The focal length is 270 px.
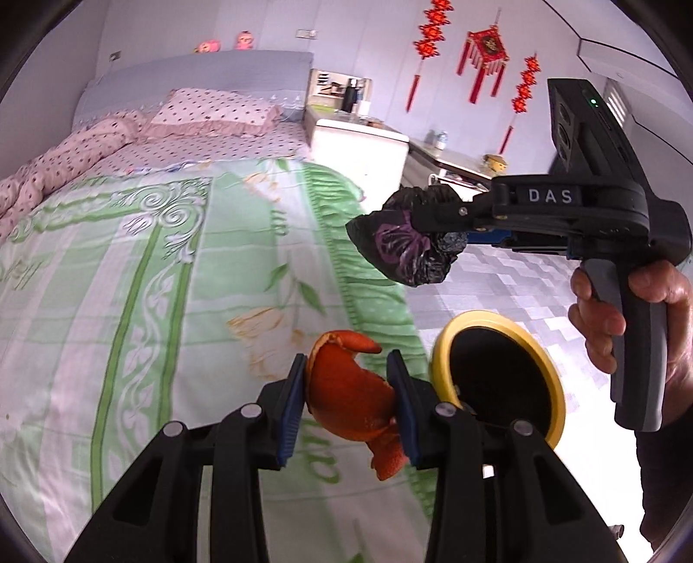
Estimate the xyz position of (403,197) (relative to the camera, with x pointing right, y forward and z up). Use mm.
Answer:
(41, 179, 71)

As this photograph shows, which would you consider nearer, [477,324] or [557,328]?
[477,324]

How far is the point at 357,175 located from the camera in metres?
1.165

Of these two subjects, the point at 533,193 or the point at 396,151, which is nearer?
the point at 533,193

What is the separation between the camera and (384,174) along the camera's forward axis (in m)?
1.186

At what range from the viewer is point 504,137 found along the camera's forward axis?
214.5 cm

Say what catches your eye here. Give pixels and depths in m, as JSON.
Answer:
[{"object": "yellow-rimmed bin", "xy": [550, 386], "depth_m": 0.348}, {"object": "white cabinet", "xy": [360, 143], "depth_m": 1.065}]

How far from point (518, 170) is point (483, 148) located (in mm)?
664

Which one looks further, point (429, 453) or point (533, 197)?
point (533, 197)

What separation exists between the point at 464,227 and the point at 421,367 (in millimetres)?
204

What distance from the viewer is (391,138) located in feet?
3.540

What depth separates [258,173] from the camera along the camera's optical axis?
1.646 ft

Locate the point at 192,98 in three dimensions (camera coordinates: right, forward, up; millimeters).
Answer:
(-927, 1065, 1180)

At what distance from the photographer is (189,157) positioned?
2.868ft

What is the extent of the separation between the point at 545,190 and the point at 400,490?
23.8 centimetres

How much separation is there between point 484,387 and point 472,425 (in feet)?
1.647

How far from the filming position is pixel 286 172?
505 mm

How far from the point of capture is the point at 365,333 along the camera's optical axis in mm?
312
